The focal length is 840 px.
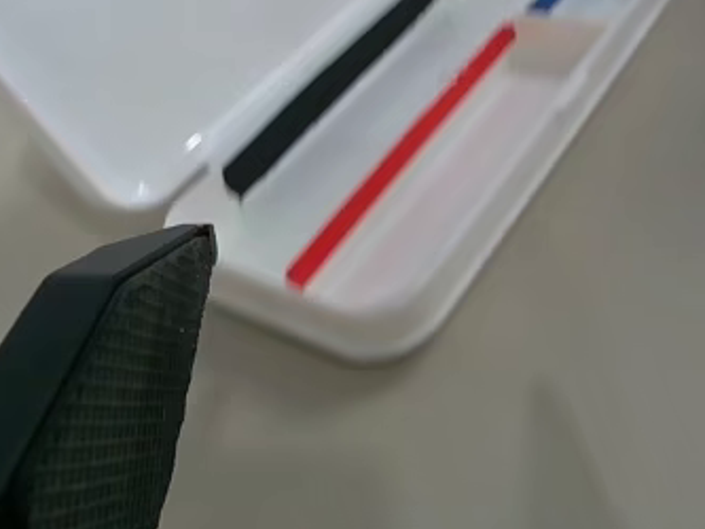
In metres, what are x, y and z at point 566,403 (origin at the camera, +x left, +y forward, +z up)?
(-0.046, 0.179, -0.030)

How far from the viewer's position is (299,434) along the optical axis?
193 millimetres

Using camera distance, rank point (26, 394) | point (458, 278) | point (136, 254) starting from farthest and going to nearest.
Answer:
point (458, 278) > point (136, 254) > point (26, 394)

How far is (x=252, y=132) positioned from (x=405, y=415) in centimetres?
10.6

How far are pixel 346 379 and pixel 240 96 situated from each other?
0.098 m

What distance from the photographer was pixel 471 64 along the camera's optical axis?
0.264 m

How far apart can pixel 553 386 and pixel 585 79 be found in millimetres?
98

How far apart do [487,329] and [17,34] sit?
138 millimetres

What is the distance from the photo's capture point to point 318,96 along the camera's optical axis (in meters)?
0.270

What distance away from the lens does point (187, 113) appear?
242 mm

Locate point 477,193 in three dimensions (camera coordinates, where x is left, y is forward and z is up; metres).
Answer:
(-0.035, 0.231, 0.020)

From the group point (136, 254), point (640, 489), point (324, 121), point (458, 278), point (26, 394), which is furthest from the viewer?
point (324, 121)

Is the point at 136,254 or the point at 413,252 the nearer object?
the point at 136,254

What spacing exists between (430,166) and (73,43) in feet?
0.341

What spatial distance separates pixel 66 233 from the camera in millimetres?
285

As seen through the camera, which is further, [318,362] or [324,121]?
[324,121]

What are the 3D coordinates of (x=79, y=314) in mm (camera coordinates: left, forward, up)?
(23, 74, -4)

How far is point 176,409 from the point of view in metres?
0.094

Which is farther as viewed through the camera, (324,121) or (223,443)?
(324,121)

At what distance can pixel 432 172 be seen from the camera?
0.245 metres

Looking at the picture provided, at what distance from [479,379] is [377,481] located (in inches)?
1.35

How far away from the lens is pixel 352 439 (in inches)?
7.40

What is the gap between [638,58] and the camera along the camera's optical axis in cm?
25.9
